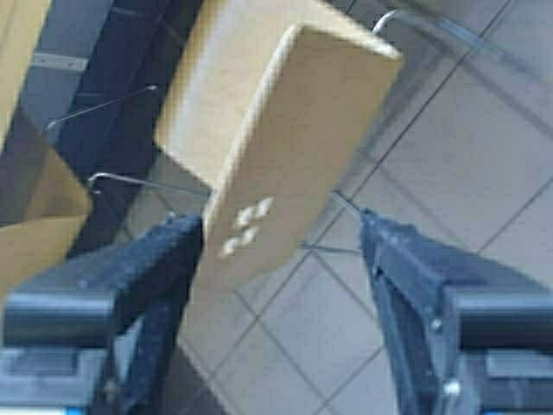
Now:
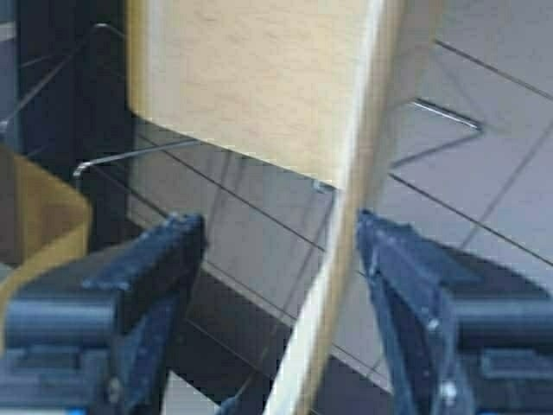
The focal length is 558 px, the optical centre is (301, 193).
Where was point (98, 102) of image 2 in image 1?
[126, 142]
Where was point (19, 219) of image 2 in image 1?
[30, 201]
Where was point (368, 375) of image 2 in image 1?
out of view
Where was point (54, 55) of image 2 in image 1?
[108, 95]
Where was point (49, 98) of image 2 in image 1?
[89, 126]
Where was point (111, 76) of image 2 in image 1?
[145, 125]
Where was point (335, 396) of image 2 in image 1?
out of view
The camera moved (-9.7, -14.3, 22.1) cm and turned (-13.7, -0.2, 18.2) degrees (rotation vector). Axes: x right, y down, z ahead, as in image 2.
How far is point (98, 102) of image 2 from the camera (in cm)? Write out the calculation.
In image 1: (126, 142)
Lens distortion: small
With the camera's turn undone = (126, 142) rotated by (13.7, 0.2, -18.2) degrees = (92, 65)
Shift in y = 65 - 102 = -37 px
Pixels from centre = 65 - 193 = -128 px
Depth = (focal length × move down - pixels from centre × move ahead) / shift = (558 × (-14.3) - (-128) × 22.1) / (-37) = (-7979.4 - (-2828.8)) / (-37) = -5150.6 / (-37) = 139.2 cm
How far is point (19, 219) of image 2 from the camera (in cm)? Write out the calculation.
In image 1: (30, 201)
Lens distortion: small
With the camera's turn undone = (30, 201) rotated by (13.7, 0.2, -18.2) degrees = (26, 154)
Shift in y = 154 - 219 = -65 px
Pixels from centre = 154 - 193 = -39 px
Depth = (focal length × move down - pixels from centre × move ahead) / shift = (558 × (-14.3) - (-39) × 22.1) / (-65) = (-7979.4 - (-861.9)) / (-65) = -7117.5 / (-65) = 109.5 cm
